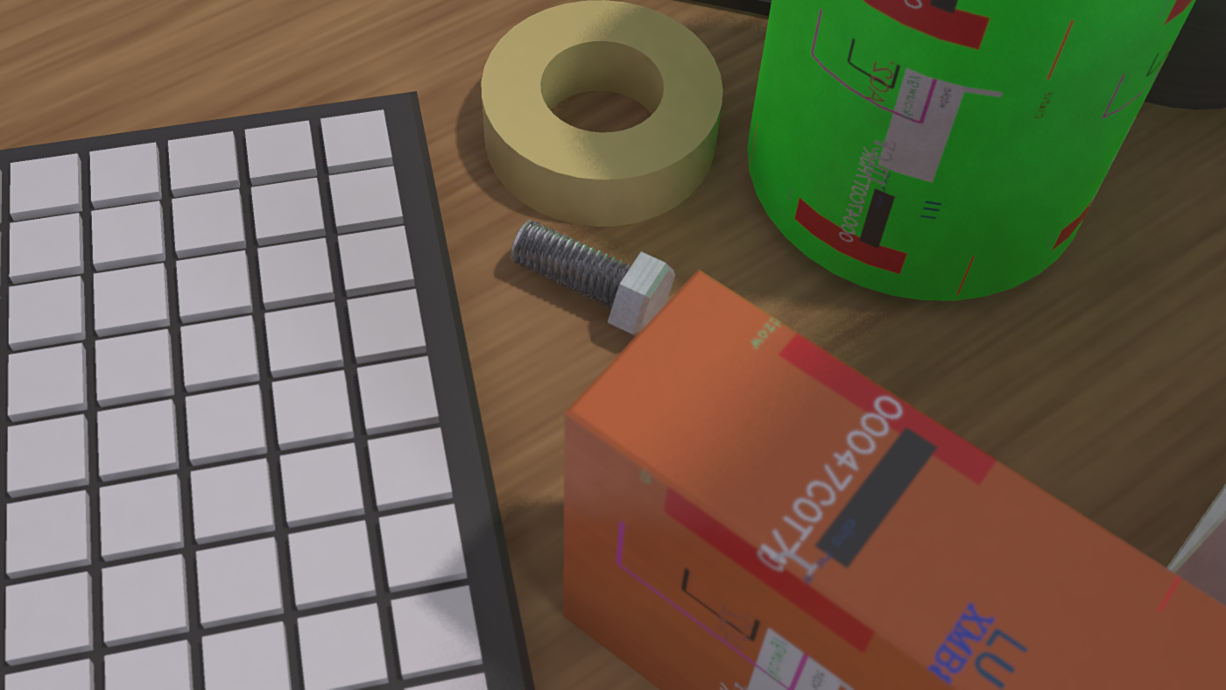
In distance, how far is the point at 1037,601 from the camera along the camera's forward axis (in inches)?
8.31

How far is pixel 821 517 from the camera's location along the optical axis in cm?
21.8

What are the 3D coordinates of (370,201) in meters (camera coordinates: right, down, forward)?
(-0.059, -0.035, 0.340)

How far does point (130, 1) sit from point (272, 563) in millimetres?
193

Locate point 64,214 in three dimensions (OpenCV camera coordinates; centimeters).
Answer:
(-13.3, -3.2, 33.9)

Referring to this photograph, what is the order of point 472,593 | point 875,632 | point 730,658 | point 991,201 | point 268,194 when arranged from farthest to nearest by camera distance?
point 268,194, point 991,201, point 472,593, point 730,658, point 875,632

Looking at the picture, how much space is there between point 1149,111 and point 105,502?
0.951ft

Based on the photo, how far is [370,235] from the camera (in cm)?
33.5

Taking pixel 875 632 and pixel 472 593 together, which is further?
pixel 472 593

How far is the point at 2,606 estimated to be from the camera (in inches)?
11.21

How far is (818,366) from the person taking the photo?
0.23m

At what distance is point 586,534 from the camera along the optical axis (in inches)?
10.18

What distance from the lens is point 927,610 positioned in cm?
21.0

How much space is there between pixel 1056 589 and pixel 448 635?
124 mm

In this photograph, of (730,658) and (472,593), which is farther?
(472,593)

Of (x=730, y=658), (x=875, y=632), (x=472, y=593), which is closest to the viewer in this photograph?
(x=875, y=632)

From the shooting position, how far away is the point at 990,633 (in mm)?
208

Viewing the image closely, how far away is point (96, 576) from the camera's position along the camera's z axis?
0.29 metres

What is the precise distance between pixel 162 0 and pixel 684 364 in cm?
24.1

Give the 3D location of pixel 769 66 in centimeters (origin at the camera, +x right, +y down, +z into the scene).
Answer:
(3.7, -6.6, 33.0)

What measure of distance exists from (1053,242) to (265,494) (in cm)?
19.3

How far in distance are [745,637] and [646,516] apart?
0.097ft

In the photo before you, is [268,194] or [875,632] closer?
[875,632]
